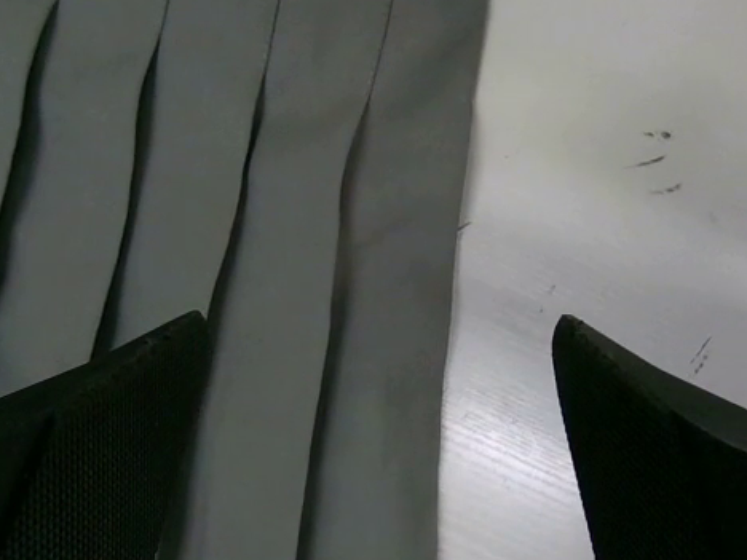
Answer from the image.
Distance between end-effector fingertips and the thin grey pleated skirt at (177, 90)?
A) 8.1 cm
B) 15.9 cm
C) 31.0 cm

B

